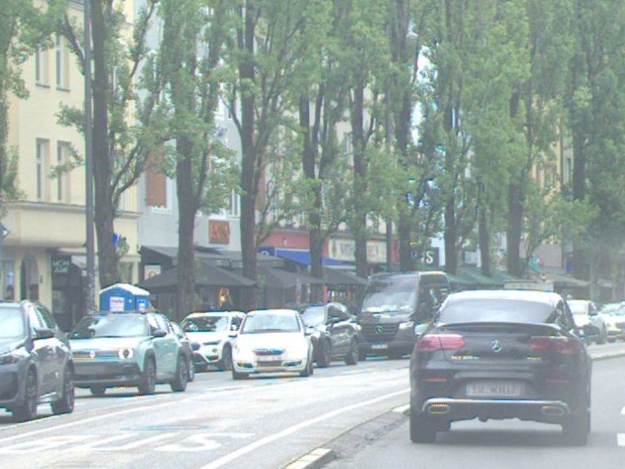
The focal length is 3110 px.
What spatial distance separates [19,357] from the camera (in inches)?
1607

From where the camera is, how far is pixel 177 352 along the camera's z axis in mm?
56084

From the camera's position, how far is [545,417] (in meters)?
31.4

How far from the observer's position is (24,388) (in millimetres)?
40718

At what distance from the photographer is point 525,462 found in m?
28.5
